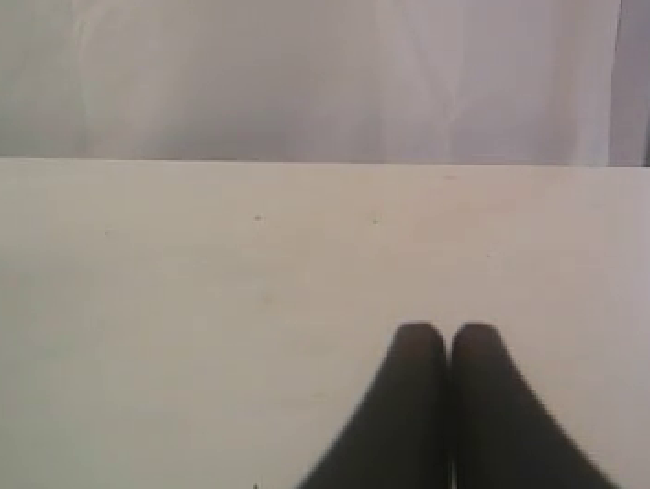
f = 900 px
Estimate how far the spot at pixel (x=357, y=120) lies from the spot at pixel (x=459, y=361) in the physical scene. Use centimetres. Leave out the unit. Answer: 67.4
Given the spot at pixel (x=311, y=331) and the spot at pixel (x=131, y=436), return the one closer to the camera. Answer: spot at pixel (x=131, y=436)
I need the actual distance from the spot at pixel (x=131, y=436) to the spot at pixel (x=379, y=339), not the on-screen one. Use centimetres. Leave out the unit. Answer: 14.7
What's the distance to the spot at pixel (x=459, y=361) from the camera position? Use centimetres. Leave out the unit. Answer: 10.7
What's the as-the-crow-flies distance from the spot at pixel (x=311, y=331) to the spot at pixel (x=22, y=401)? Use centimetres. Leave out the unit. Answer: 15.4
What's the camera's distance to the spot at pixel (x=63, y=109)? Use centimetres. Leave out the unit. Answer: 77.8
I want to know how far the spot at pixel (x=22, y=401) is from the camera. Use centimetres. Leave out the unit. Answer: 48.5
